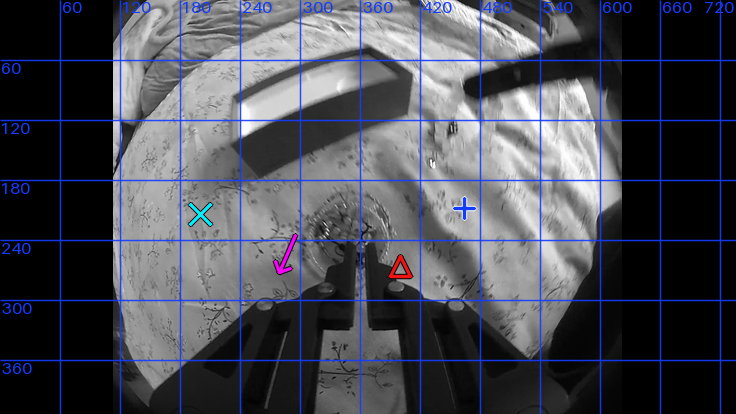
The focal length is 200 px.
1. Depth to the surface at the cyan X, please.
around 16.1 cm
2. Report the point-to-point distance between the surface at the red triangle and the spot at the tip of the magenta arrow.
around 9.4 cm
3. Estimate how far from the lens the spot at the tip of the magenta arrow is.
around 13.9 cm
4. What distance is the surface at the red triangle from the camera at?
around 13.9 cm
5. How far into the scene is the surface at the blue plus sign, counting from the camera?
around 14.9 cm
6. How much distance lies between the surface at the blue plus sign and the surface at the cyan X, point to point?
around 26.2 cm
